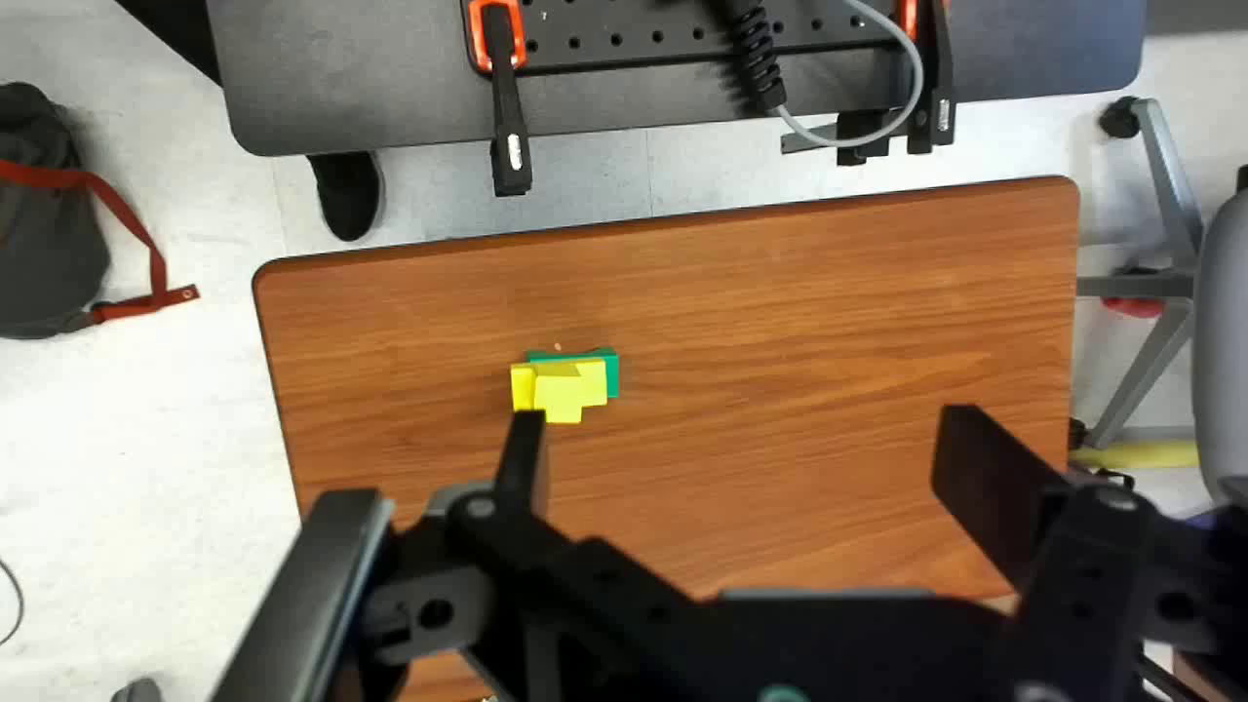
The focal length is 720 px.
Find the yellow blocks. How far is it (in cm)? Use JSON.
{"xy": [562, 391], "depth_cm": 45.5}
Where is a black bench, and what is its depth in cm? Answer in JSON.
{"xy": [343, 88], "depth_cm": 45.3}
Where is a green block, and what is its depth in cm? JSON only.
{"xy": [613, 376], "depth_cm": 49.1}
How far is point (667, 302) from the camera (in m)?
0.510
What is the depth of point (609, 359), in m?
0.485
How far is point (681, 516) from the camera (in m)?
0.551
